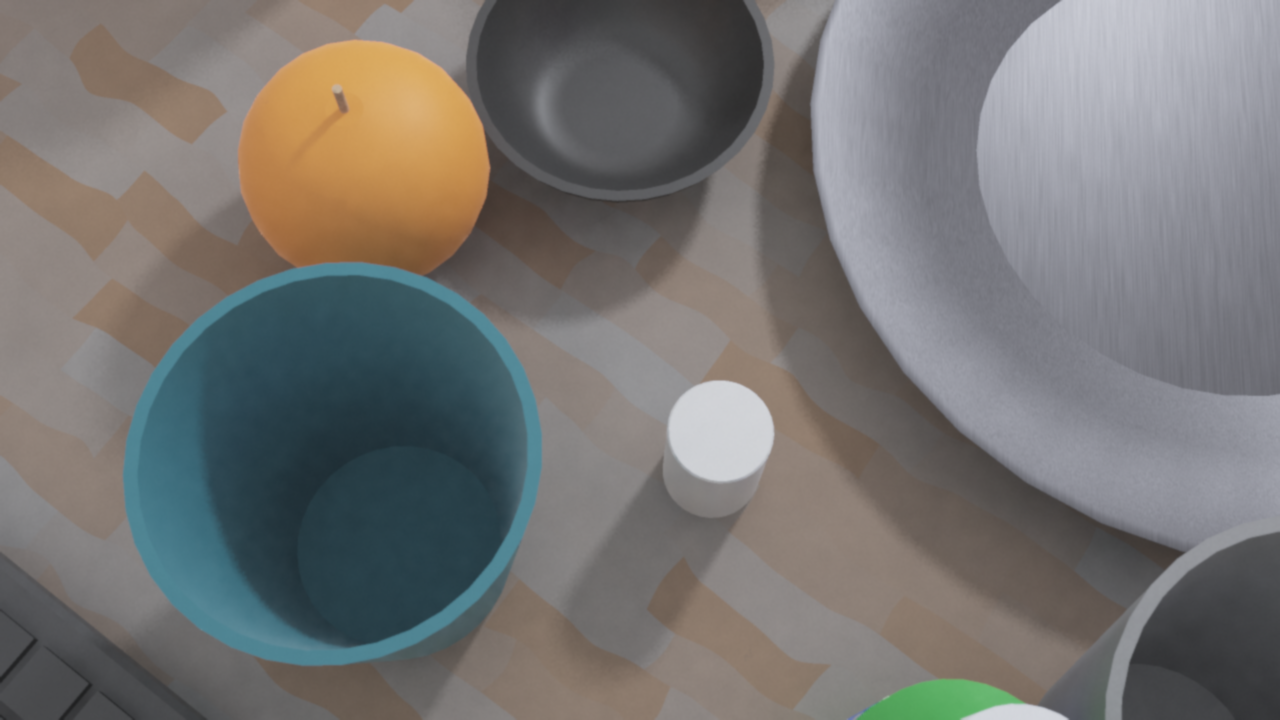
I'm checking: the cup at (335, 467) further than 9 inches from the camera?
Yes
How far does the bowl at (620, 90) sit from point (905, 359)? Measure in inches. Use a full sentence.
Between point (905, 359) and the bowl at (620, 90), the distance is 4.8 inches.
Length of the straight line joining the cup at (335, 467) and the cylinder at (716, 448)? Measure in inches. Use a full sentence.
The cup at (335, 467) and the cylinder at (716, 448) are 4.2 inches apart.
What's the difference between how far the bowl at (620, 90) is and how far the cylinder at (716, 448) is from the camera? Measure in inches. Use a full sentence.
The bowl at (620, 90) is more remote from the camera than the cylinder at (716, 448) by 2.9 inches.
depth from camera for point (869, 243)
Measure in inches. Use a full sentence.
The distance from the camera to point (869, 243) is 15.4 inches.
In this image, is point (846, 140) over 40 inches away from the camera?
No
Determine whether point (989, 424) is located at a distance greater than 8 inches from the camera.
Yes
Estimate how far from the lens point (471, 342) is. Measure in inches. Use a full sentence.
Point (471, 342) lies at roughly 12.2 inches from the camera.
